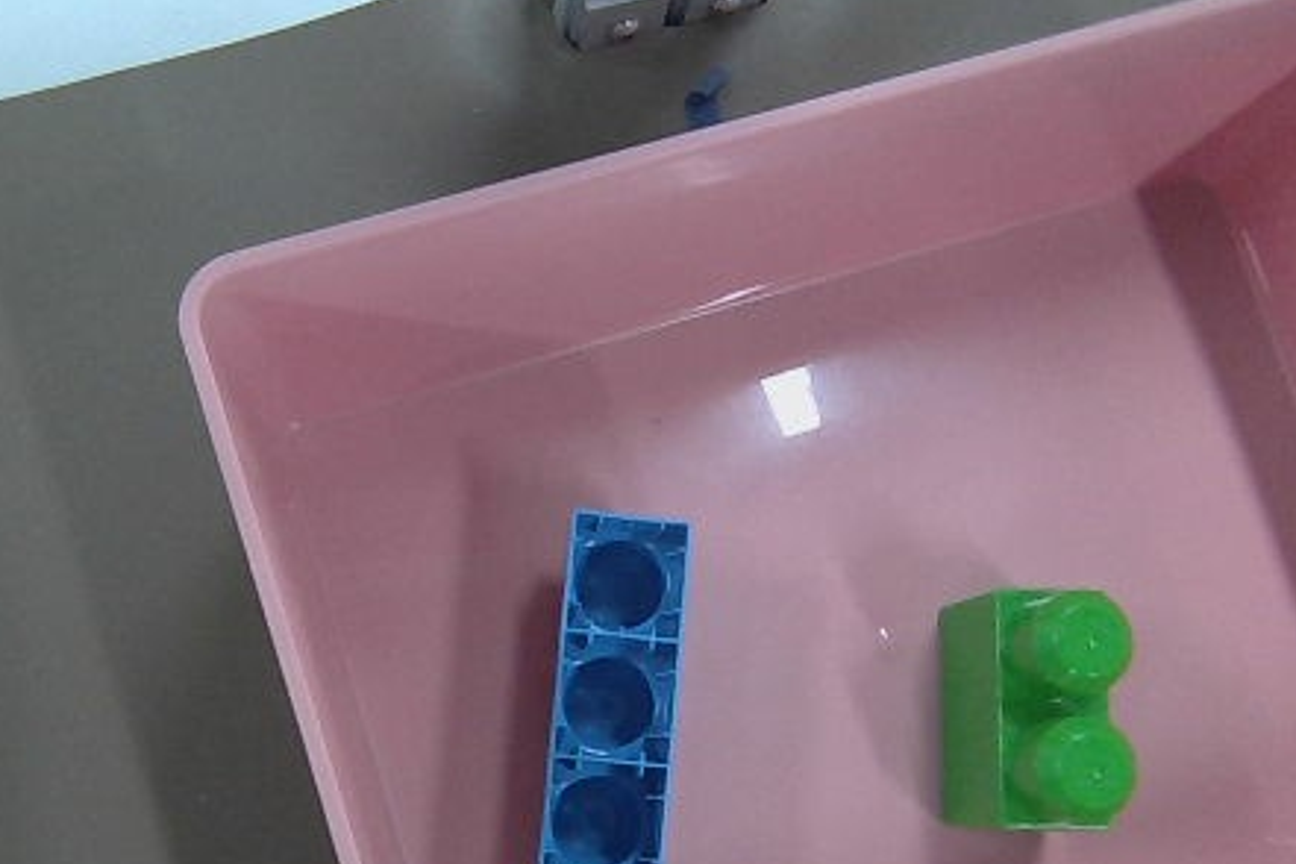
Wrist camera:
width of the green brick at (1035, 756) in inches? No need to be exact. Don't use digits.
two inches
